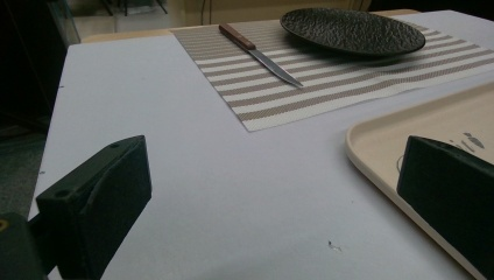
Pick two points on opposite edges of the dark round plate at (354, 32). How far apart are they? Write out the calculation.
Real size ≈ 20.0 cm
Opposite edges: (281, 23), (425, 41)
Size in the image = √((425 − 281)² + (41 − 23)²) = 145 px
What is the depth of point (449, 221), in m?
0.07
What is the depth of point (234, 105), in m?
0.24
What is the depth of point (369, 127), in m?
0.21
